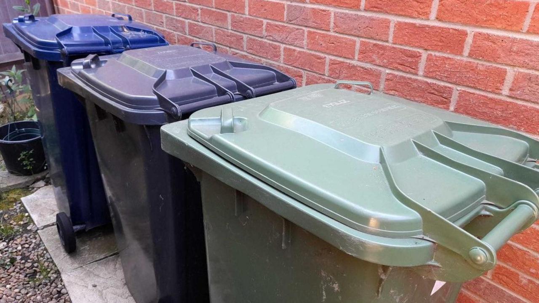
(1) I need the length of the black rubber wheel at (x=65, y=232). Roughly is fine.
Solution: 20 cm
